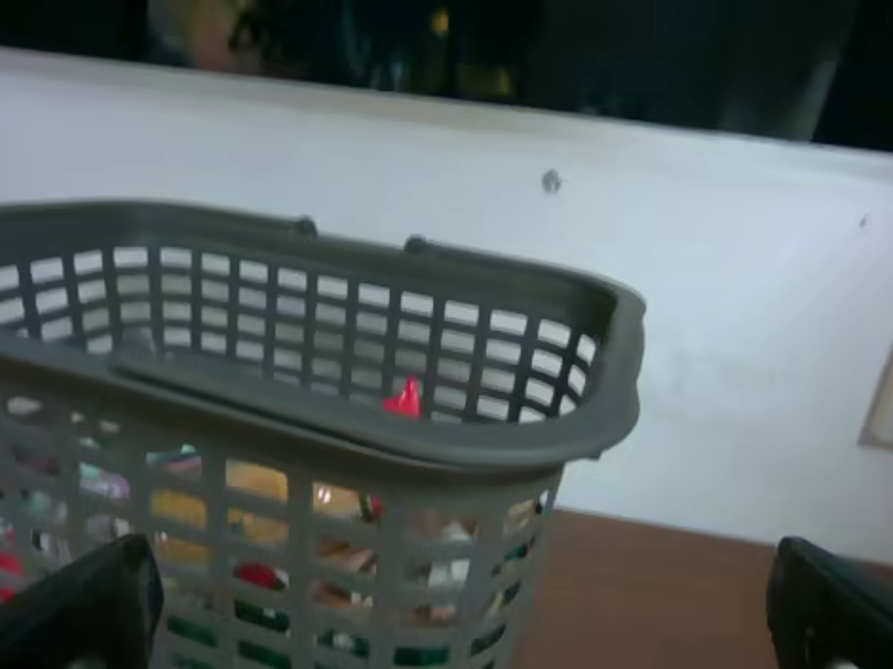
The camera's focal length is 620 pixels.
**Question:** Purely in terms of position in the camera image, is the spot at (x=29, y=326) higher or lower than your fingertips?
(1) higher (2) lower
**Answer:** (1) higher

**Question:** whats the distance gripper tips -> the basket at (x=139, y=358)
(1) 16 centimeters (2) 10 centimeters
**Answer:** (1) 16 centimeters

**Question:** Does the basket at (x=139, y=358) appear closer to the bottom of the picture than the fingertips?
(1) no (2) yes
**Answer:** (1) no

